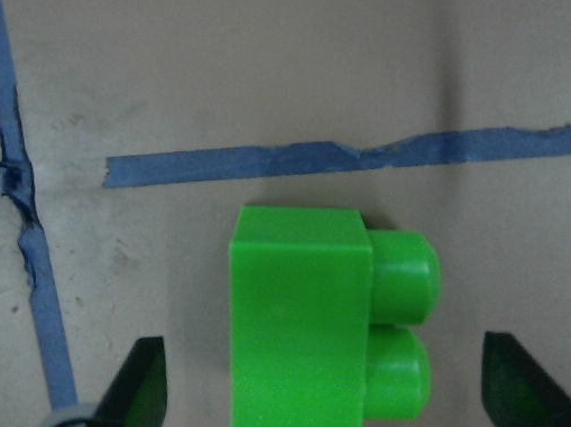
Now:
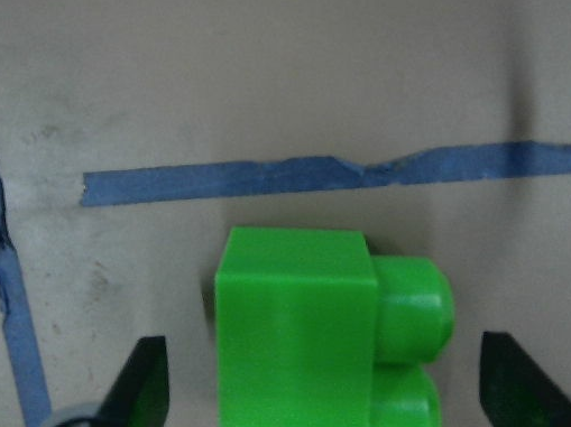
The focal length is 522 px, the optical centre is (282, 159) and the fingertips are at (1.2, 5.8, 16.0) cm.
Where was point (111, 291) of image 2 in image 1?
[130, 266]
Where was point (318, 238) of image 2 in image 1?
[319, 215]
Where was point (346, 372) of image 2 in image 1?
[345, 333]
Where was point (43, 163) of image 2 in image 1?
[70, 148]
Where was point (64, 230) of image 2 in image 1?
[88, 210]
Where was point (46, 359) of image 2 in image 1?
[69, 330]
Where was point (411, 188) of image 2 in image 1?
[402, 170]
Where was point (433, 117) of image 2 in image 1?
[422, 105]
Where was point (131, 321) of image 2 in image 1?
[148, 293]
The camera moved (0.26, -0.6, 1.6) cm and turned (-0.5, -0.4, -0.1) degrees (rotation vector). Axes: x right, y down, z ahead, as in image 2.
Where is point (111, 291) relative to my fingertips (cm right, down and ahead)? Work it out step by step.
Same point in image 1: (130, 266)
Lens distortion: small
With the camera's turn undone = (130, 266) rotated by (0.5, 0.4, 0.1) degrees = (134, 261)
Parallax in y = 261 - 291 = -30 px
Pixels from centre = 261 - 159 = 102 px
Depth = (focal length × move down - pixels from centre × move ahead) / parallax = (522 × (-0.6) - 102 × 1.6) / (-30) = (-313.2 - 163.2) / (-30) = -476.4 / (-30) = 15.9 cm
Right of the camera = (x - centre x) × depth / focal length = (111 - 282) × 15.9 / 522 = -5.2 cm
Down from the camera = (y - centre y) × depth / focal length = (291 - 159) × 15.9 / 522 = 4.0 cm
From the fingertips = (right, down, depth) - fingertips = (-5.2, 4.0, 15.9) - (1.2, 5.8, 16.0) = (-6.4, -1.8, -0.1) cm
Between the fingers? no
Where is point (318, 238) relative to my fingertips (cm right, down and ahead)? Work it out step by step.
Same point in image 1: (319, 215)
Lens distortion: small
With the camera's turn undone = (319, 215) rotated by (0.5, 0.4, 0.1) degrees = (323, 210)
Parallax in y = 210 - 238 = -28 px
Pixels from centre = 210 - 159 = 51 px
Depth = (focal length × move down - pixels from centre × move ahead) / parallax = (522 × (-0.6) - 51 × 1.6) / (-28) = (-313.2 - 81.6) / (-28) = -394.8 / (-28) = 14.1 cm
Right of the camera = (x - centre x) × depth / focal length = (318 - 282) × 14.1 / 522 = 1.0 cm
Down from the camera = (y - centre y) × depth / focal length = (238 - 159) × 14.1 / 522 = 2.1 cm
From the fingertips = (right, down, depth) - fingertips = (1.0, 2.1, 14.1) - (1.2, 5.8, 16.0) = (-0.2, -3.7, -1.9) cm
Between the fingers? no
